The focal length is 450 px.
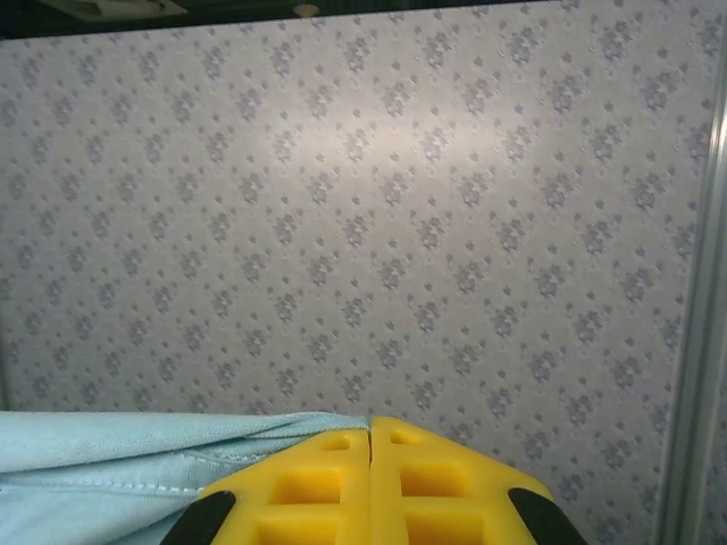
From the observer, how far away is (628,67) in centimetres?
57.7

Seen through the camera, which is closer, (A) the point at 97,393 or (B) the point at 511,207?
(B) the point at 511,207

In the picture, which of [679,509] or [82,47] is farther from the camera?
[82,47]

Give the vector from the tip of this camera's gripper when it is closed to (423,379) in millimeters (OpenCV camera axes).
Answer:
(91, 134, 610)

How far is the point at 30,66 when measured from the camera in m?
0.759

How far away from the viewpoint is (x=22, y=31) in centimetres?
75.6

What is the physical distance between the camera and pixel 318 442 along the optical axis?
3.15 inches

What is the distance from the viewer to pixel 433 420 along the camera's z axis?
2.332 feet

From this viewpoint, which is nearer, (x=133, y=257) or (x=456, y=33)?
(x=456, y=33)

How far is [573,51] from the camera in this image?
588 millimetres

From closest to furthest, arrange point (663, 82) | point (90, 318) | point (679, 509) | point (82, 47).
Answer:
1. point (663, 82)
2. point (679, 509)
3. point (82, 47)
4. point (90, 318)

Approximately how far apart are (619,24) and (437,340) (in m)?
0.495

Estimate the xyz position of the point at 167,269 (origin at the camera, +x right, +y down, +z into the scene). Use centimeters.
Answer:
(-34.3, -0.6, 76.8)

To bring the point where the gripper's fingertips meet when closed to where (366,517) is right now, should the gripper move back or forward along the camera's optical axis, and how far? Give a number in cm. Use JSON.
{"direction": "back", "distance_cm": 3.5}

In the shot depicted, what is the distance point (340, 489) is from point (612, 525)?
80.1 centimetres

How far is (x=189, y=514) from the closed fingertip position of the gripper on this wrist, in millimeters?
43

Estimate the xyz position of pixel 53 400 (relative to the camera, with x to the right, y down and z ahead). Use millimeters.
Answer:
(-614, 251, 866)

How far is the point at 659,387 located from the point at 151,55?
0.931 m

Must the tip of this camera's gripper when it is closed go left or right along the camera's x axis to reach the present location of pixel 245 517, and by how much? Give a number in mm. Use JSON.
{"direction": "left", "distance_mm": 17}

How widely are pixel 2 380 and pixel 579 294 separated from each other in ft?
3.507

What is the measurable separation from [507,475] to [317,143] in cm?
66.2

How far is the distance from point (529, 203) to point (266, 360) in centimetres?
48.9

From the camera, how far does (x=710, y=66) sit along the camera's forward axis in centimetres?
55.8

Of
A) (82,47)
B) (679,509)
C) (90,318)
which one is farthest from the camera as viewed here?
(90,318)

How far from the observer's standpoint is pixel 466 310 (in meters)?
0.673

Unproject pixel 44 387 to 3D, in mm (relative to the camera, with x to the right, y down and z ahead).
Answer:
(-631, 226, 866)

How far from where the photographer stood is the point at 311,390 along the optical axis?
746 millimetres
